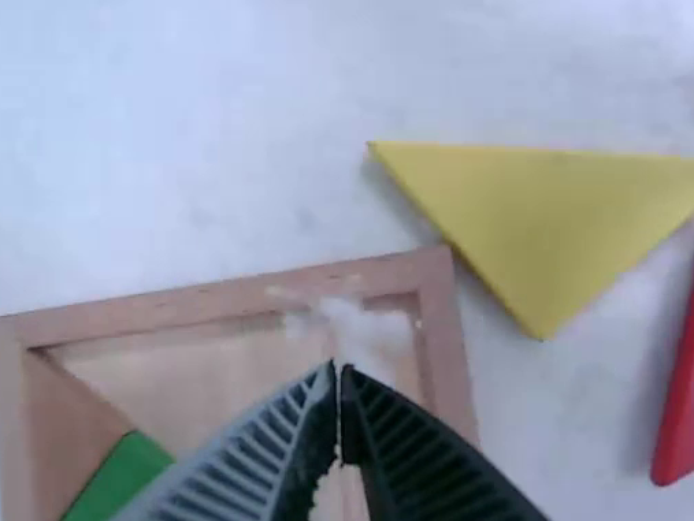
Prompt: is the spot at pixel column 545, row 425 behind the desk located at column 140, row 79 depth-wise
Response: no

Prompt: Distance, the desk located at column 140, row 79 to the spot at pixel column 149, row 376 in centimetres? Tell me briefly.
Response: They're about 8.2cm apart.

Prompt: what depth is the yellow triangle located at column 557, row 224 at
[centimetres] Tell me briefly.
Response: Estimated at 15.4cm.

Prompt: If I'm looking through this camera, how far away is the tray located at column 210, row 302 in centimetres? Tell me briefly.
Response: About 16.6cm from the camera.

